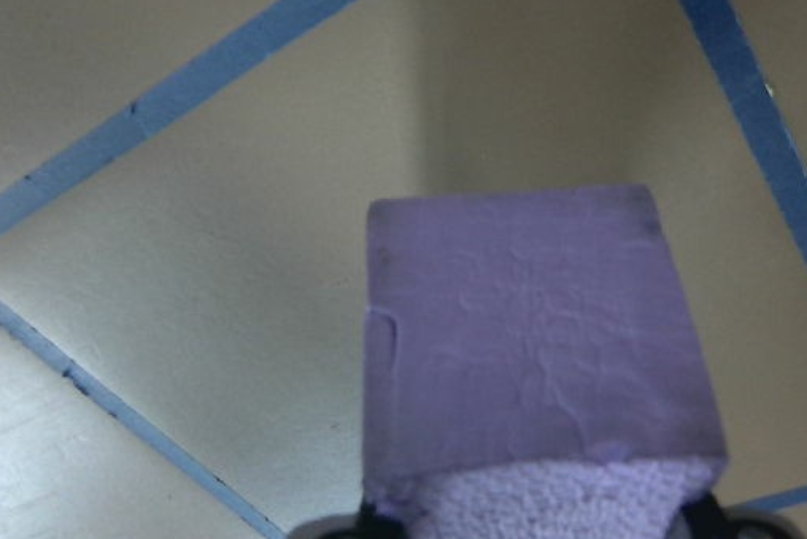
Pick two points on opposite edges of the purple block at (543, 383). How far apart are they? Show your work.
Real size: about 6.0 cm
Edges: (364, 383), (710, 383)
Apparent size = 710 - 364 = 346 px
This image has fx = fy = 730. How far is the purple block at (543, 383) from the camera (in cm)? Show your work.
Depth = focal length * real size / apparent size = 730 * 6.0 / 346 = 12.7 cm
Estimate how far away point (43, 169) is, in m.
0.212
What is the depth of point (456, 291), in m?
0.140
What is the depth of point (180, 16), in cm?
18.3
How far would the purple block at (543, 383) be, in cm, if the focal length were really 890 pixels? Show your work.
Depth = focal length * real size / apparent size = 890 * 6.0 / 346 = 15.4 cm
